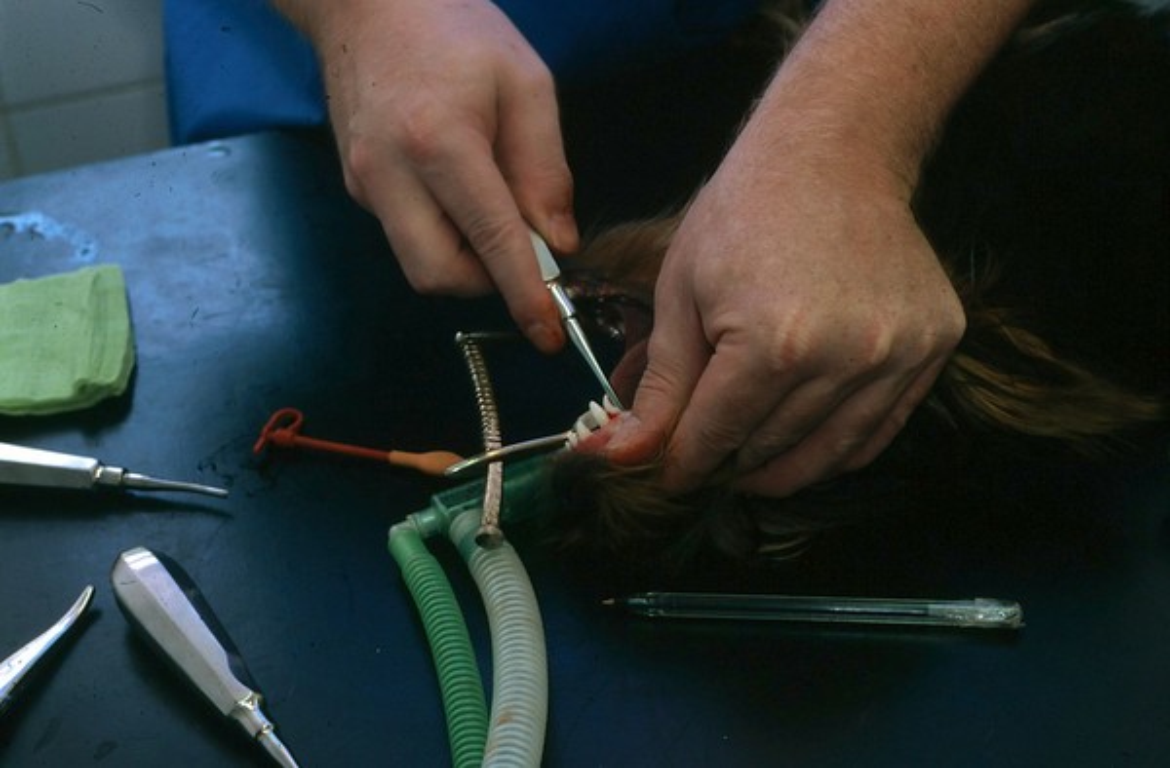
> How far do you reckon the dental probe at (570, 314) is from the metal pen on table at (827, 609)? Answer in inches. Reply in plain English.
The distance separating the dental probe at (570, 314) and the metal pen on table at (827, 609) is roughly 5.3 in.
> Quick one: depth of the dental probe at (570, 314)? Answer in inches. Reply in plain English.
The camera sees the dental probe at (570, 314) at a depth of 25.9 in.
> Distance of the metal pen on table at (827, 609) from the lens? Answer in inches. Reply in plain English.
The metal pen on table at (827, 609) lies at roughly 24.5 in from the camera.
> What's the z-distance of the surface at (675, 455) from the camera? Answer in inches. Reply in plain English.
The distance from the camera to the surface at (675, 455) is 24.5 in.
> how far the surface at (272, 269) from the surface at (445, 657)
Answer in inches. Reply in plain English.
The surface at (272, 269) and the surface at (445, 657) are 9.3 in apart.
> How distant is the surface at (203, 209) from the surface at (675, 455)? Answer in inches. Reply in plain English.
The direct distance between the surface at (675, 455) and the surface at (203, 209) works out to 11.2 in.
